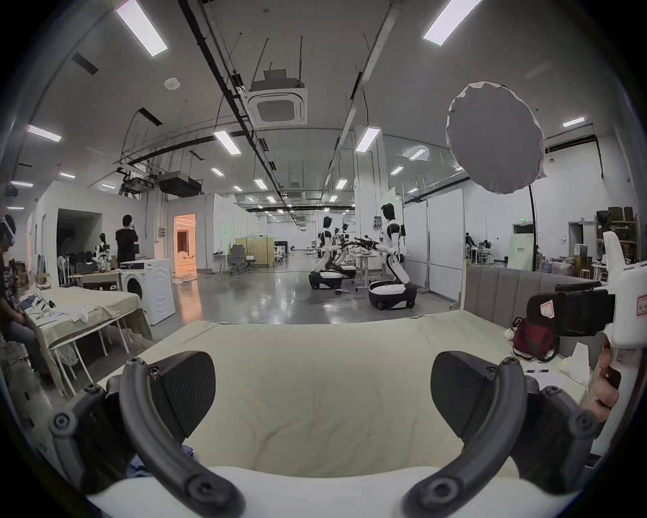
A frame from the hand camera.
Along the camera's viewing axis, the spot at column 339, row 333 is 1049 mm out.
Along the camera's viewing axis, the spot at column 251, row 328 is 1087 mm out.
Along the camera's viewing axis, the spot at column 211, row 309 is 2763 mm out.
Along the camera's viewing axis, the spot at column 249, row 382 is 584 mm out.
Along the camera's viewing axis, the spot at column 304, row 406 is 484 mm out.
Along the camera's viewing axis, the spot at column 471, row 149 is 1019 mm out.
